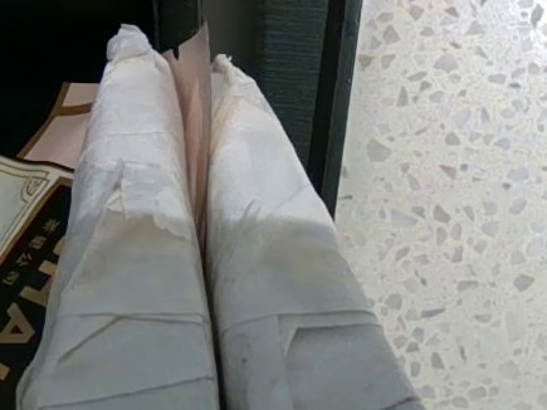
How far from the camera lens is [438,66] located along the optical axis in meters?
0.192

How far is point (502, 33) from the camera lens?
0.627 feet

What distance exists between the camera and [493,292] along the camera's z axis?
0.623 ft

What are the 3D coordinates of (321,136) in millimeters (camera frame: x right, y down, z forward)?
(10, -16, 192)

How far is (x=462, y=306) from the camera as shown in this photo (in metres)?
0.191

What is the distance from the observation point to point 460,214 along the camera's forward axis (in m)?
0.191

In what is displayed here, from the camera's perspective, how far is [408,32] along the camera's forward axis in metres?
0.193

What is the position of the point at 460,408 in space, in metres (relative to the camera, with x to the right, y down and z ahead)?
(0.039, 0.044, 0.191)

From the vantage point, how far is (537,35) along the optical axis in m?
0.190

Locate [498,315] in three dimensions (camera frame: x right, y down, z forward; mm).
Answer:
(47, 23, 190)

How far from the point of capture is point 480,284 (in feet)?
0.624

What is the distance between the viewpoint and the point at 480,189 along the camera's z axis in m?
0.191
